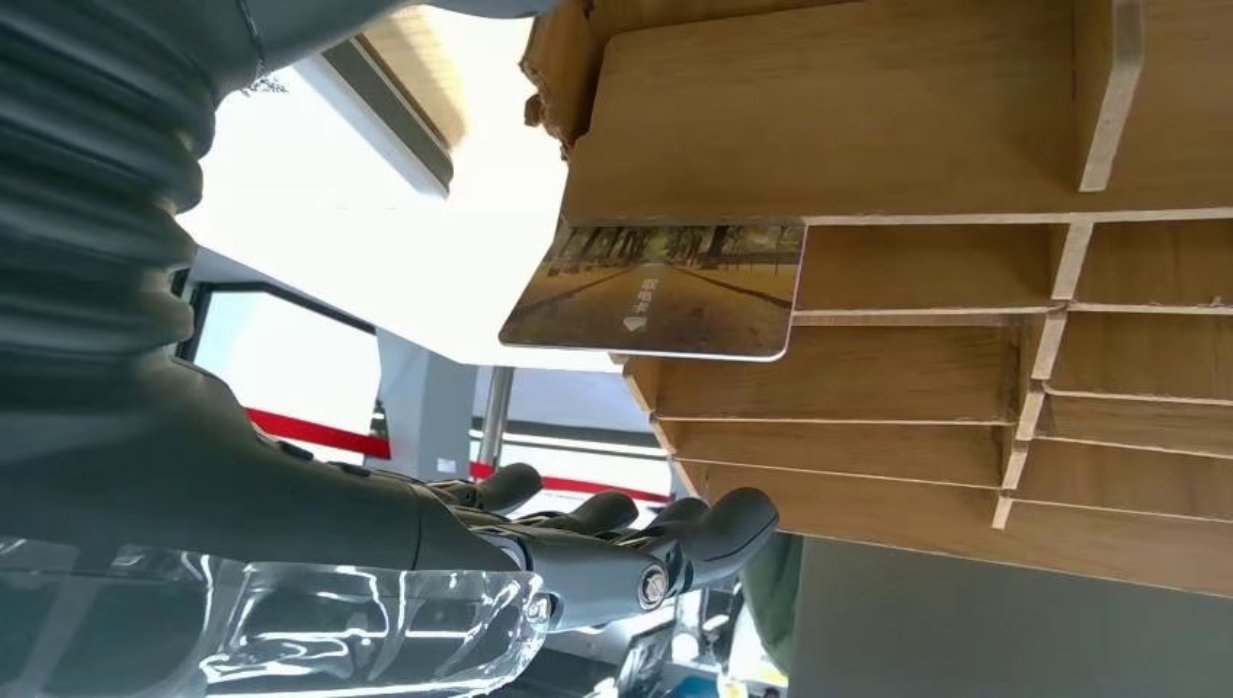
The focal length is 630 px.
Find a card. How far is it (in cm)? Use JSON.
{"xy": [644, 290], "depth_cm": 11.9}
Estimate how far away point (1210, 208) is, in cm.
9.6
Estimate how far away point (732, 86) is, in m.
0.133
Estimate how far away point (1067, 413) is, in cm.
15.3
